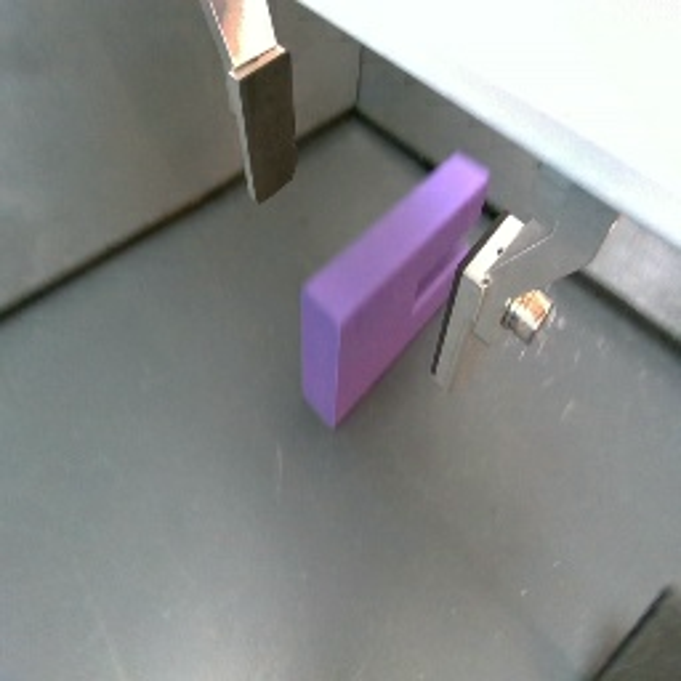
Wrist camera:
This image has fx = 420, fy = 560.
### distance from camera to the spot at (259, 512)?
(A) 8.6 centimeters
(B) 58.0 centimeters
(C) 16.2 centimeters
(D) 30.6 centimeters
(C)

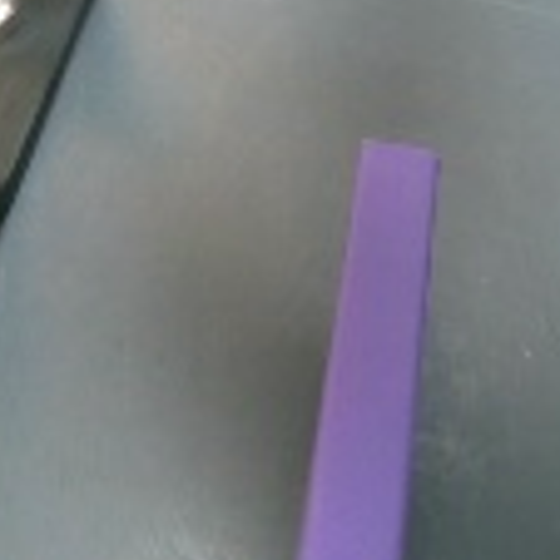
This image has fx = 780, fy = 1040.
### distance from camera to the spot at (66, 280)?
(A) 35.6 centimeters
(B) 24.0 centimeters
(B)

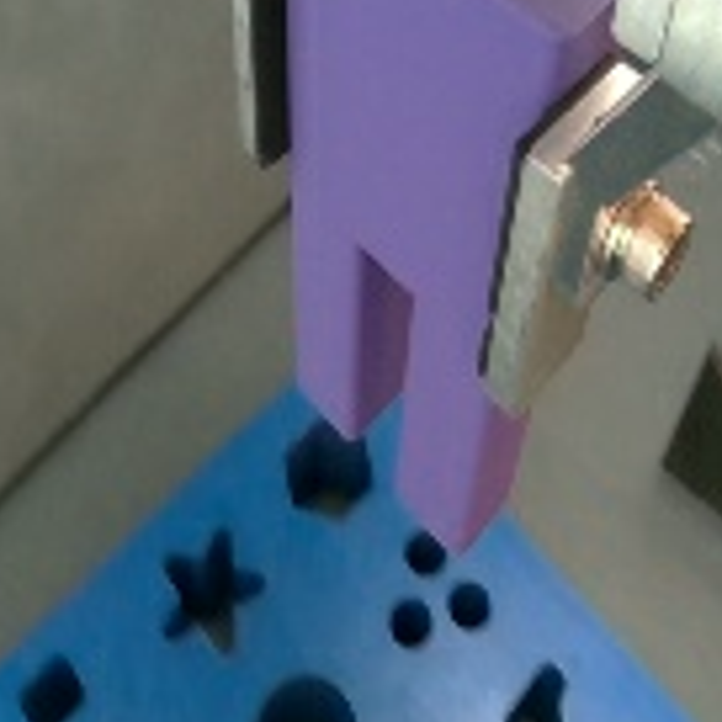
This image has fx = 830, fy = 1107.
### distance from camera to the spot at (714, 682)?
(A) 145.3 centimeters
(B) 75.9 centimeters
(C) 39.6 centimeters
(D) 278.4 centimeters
(C)

